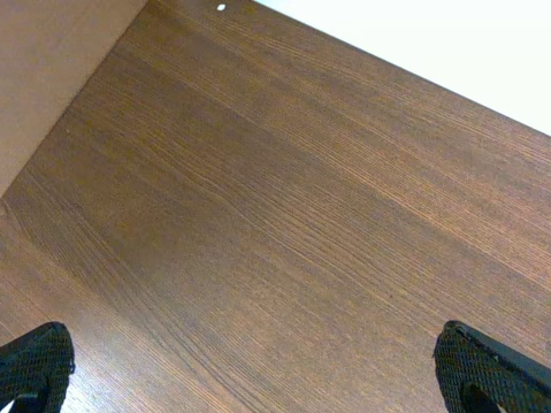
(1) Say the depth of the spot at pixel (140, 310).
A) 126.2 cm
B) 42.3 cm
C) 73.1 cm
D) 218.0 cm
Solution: B)
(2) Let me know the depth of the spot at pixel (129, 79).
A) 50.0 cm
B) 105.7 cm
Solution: A)
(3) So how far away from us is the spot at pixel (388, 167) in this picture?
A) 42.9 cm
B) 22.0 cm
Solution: A)
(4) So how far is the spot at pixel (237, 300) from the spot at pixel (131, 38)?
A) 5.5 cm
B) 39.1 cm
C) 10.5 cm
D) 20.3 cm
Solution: B)
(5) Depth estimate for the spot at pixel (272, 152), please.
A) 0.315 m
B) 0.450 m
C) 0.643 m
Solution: B)
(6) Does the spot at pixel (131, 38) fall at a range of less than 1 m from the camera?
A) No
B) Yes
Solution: B)
